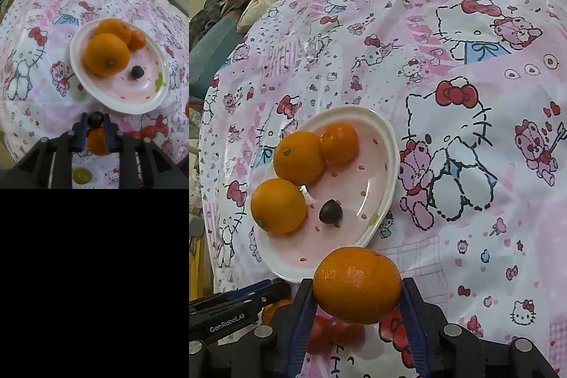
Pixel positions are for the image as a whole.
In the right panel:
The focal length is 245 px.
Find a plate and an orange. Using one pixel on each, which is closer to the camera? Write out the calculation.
Plate: pixel (288, 273), depth ≈ 23.0 cm
Orange: pixel (358, 284), depth ≈ 9.8 cm
Depths: 9.8 < 23.0
Answer: orange
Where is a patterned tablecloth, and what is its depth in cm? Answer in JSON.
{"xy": [526, 158], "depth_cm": 15.0}
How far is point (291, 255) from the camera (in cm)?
25.4
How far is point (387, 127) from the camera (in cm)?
20.7
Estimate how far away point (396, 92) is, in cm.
23.1
